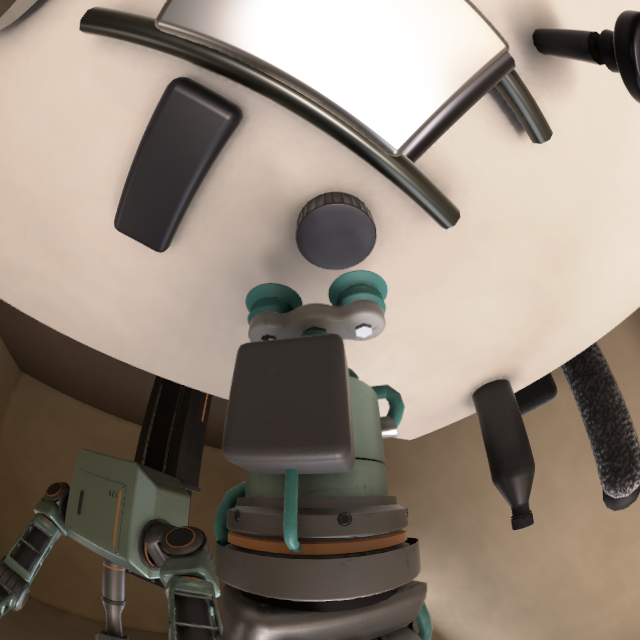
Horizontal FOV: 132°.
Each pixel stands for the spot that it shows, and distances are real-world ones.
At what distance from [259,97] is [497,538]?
206.8 cm

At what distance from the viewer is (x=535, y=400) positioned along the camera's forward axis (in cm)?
90.3

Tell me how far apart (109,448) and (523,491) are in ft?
13.677

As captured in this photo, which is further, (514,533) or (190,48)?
(514,533)

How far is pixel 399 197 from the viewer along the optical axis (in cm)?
16.7

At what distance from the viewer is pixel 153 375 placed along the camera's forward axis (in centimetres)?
198.1

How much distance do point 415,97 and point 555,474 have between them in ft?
6.094

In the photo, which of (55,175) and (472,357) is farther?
(472,357)

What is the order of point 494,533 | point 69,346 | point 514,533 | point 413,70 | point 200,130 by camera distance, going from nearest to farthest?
point 413,70
point 200,130
point 514,533
point 494,533
point 69,346

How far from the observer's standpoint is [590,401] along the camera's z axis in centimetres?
35.3

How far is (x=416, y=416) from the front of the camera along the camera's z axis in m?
0.468

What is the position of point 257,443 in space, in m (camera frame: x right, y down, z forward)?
(-0.014, 0.029, 0.059)

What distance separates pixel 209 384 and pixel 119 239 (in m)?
0.239

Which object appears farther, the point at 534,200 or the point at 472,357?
the point at 472,357

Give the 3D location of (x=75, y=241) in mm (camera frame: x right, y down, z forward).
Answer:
(-219, -70, 174)

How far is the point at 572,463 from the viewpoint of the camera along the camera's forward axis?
3.076 feet

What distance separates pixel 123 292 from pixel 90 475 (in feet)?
1.942

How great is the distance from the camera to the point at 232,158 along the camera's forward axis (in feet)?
0.474

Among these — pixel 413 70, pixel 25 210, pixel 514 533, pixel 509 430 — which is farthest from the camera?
pixel 514 533

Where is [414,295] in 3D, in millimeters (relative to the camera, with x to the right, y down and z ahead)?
(84, -22, 236)

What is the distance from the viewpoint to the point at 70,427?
7.961 ft

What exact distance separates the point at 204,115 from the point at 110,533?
2.390ft

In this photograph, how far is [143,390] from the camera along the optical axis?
2220mm
